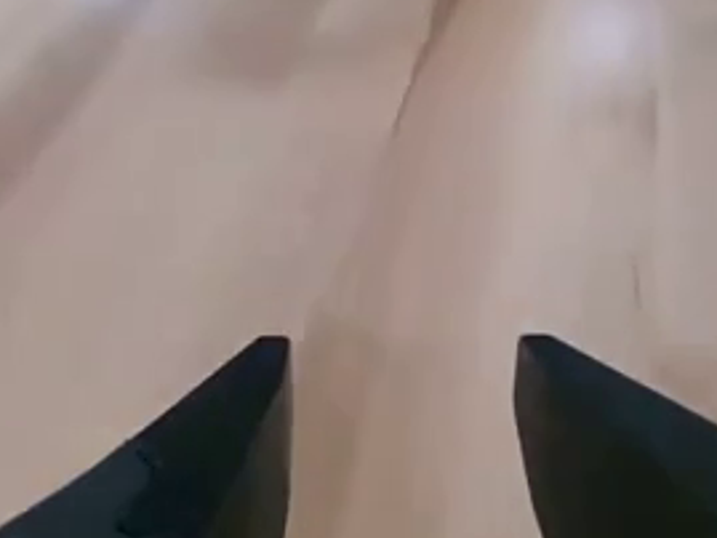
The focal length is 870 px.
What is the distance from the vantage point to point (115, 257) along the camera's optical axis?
0.255m

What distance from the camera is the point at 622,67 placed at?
1.111ft

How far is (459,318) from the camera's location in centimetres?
24.6

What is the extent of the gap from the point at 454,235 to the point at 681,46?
0.154m

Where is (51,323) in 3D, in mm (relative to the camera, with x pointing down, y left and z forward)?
(15, 85, 237)

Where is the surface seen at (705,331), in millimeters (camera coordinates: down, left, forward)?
(18, -98, 248)

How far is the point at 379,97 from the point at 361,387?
130 millimetres

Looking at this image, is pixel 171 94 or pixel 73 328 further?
pixel 171 94

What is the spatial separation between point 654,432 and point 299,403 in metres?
0.153

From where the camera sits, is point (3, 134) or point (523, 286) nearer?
point (523, 286)

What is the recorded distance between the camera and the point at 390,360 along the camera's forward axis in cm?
23.5

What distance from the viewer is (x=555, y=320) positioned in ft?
0.815

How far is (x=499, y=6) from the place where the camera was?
36.7 cm

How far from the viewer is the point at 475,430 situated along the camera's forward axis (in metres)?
0.222

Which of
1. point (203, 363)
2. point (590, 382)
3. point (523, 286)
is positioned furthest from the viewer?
point (523, 286)

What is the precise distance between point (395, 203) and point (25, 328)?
0.387 ft

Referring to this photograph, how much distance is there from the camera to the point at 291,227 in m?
0.268

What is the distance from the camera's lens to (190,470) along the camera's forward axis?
0.231 feet

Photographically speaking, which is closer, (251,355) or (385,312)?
(251,355)

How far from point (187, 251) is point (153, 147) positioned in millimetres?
51

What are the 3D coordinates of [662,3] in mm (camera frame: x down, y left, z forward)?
(-116, -132, 375)

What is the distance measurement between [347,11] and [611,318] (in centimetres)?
18.0

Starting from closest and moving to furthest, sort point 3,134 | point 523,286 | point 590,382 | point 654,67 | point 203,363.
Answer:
1. point 590,382
2. point 203,363
3. point 523,286
4. point 3,134
5. point 654,67
